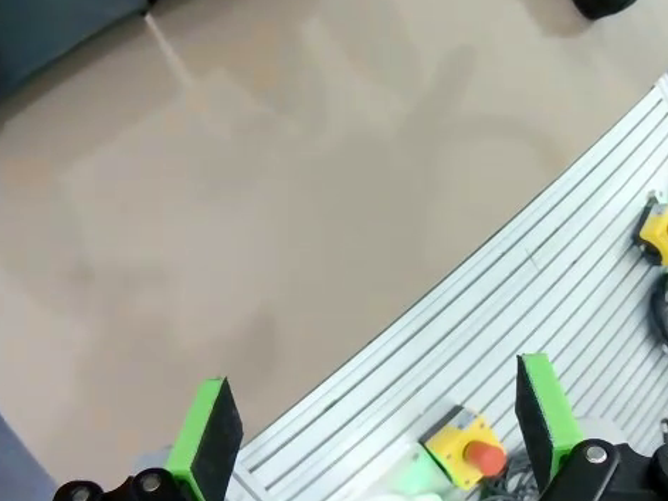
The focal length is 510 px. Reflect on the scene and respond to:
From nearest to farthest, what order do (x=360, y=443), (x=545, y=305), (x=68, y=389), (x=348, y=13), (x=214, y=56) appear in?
(x=68, y=389), (x=214, y=56), (x=348, y=13), (x=360, y=443), (x=545, y=305)

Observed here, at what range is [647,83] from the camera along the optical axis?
0.61 m

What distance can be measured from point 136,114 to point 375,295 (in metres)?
0.27

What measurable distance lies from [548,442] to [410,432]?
565mm

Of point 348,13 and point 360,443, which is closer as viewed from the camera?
point 348,13

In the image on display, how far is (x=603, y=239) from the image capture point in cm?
74.1

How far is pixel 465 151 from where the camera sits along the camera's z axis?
507mm

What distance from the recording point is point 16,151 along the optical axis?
0.38m

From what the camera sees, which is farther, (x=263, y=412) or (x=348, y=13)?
(x=348, y=13)

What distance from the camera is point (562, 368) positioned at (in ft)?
2.32

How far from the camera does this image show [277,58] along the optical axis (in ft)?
1.47

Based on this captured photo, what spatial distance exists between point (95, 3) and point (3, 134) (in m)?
0.14

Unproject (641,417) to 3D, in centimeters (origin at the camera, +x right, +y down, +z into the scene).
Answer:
(53.6, 30.2, 76.1)

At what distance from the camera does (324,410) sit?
0.60 m

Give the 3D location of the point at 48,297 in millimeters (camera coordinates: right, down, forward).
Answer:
(-237, 40, 382)

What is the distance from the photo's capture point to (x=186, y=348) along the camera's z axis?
1.366ft

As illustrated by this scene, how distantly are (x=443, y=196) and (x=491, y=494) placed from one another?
1.412 ft

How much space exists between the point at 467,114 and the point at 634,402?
60.8 cm

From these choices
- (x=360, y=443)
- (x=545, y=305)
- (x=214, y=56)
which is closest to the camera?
(x=214, y=56)

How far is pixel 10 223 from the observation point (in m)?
0.37

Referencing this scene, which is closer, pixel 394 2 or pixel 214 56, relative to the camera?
pixel 214 56

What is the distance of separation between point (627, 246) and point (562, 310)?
0.598 ft

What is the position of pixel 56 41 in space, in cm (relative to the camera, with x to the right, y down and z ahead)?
(-21.2, -15.3, 32.6)
